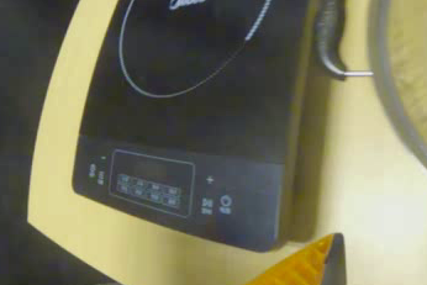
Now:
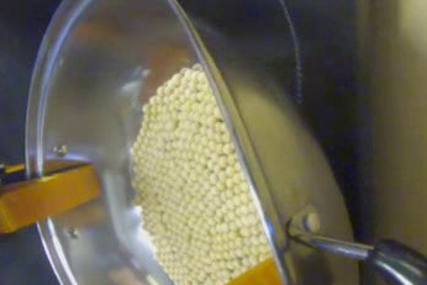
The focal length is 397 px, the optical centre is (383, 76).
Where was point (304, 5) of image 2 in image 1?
out of view
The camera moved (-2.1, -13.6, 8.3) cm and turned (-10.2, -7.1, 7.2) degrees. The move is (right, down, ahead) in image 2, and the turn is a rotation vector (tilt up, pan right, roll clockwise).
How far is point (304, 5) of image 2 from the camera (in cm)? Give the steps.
Same point in image 1: out of view, so can't triangulate
Estimated depth ≈ 23.0 cm
